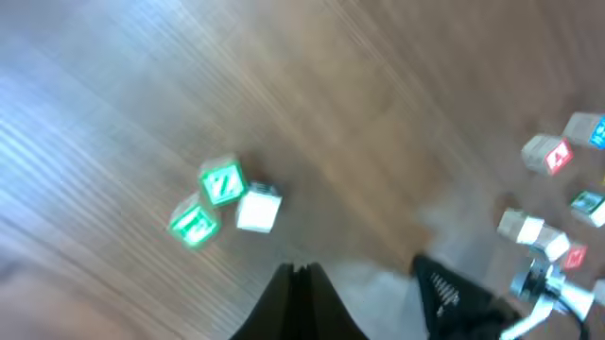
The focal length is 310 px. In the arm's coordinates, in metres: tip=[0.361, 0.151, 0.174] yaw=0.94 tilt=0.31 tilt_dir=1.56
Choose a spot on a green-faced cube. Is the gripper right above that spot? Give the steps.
Green-faced cube: pixel (221, 176)
Where the gripper would land: (247, 151)
Error right in the image ≈ -0.023 m
Error up in the image ≈ -0.013 m
Image right, in the arm's axes = (cos(yaw), sin(yaw)) = (cos(0.94), sin(0.94)) = (0.590, 0.808)
Image up, in the arm's axes = (-sin(yaw), cos(yaw)) = (-0.808, 0.590)
Move = error right * image right + error up * image up = -0.023 * (0.590, 0.808) + (-0.013) * (-0.808, 0.590) = (-0.003, -0.026) m
Target = tip + move = (0.361, 0.151) + (-0.003, -0.026) = (0.358, 0.125) m
Distance to move = sqrt((-0.003)^2 + (-0.026)^2) = 0.026 m
Lined up (within 0.02 m)? 0.026 >= 0.02, so no
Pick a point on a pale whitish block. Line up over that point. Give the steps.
Pale whitish block: pixel (259, 204)
Where the gripper would land: (247, 151)
Error right in the image ≈ 0.007 m
Error up in the image ≈ -0.040 m
Image right, in the arm's axes = (cos(yaw), sin(yaw)) = (cos(0.94), sin(0.94)) = (0.590, 0.808)
Image up, in the arm's axes = (-sin(yaw), cos(yaw)) = (-0.808, 0.590)
Move = error right * image right + error up * image up = 0.007 * (0.590, 0.808) + (-0.040) * (-0.808, 0.590) = (0.036, -0.018) m
Target = tip + move = (0.361, 0.151) + (0.036, -0.018) = (0.397, 0.133) m
Distance to move = sqrt(0.036^2 + (-0.018)^2) = 0.040 m
Lined up already (within 0.02 m)? 0.040 >= 0.02, so no
